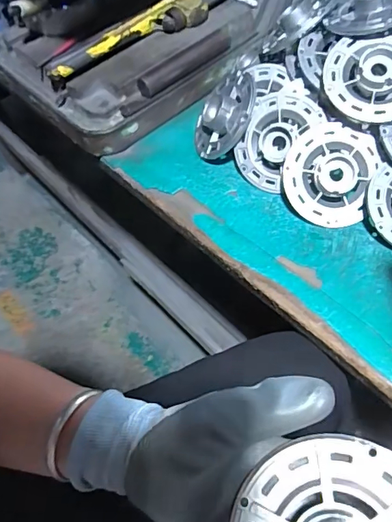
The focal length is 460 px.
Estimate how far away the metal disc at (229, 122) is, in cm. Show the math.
Endpoints: (245, 69), (208, 163)
Actual span ~ 12.3 cm
Apparent span = sqrt((245 - 208)**2 + (163 - 69)**2) = 101 px
Depth = focal length * actual span / apparent span = 460 * 12.3 / 101 = 56.0 cm
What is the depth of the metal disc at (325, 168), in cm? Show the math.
Endpoints: (332, 121), (332, 229)
Actual span ~ 11.8 cm
Apparent span = 229 - 121 = 108 px
Depth = focal length * actual span / apparent span = 460 * 11.8 / 108 = 50.3 cm
